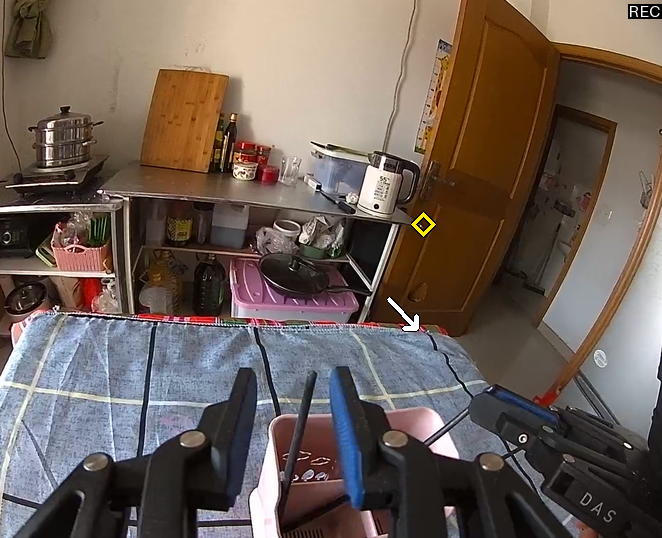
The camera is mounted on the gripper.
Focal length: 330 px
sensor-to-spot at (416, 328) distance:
64.3 cm
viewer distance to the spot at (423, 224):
144.5 cm
